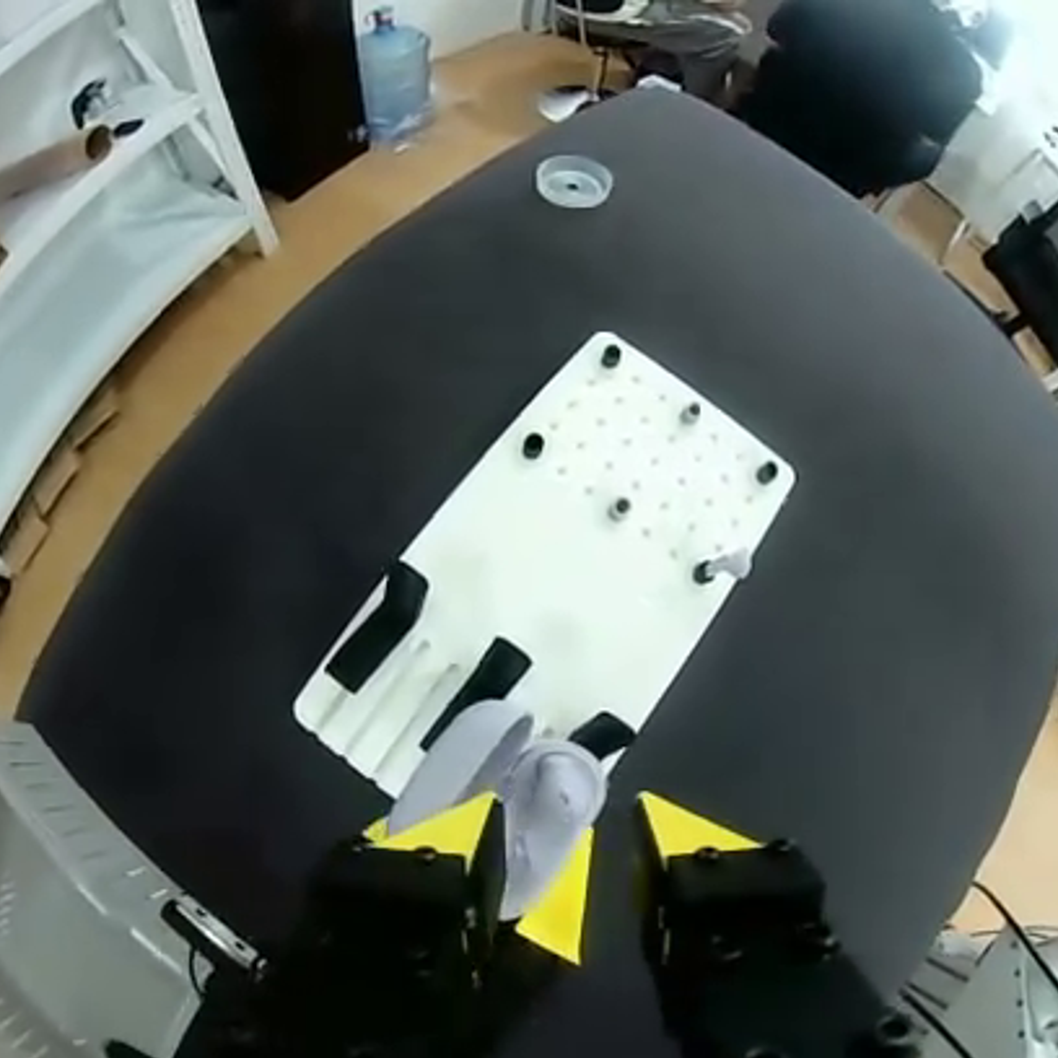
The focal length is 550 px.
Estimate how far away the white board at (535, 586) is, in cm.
30.2
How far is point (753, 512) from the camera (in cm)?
32.2
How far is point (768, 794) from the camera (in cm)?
30.4
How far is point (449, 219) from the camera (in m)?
0.326
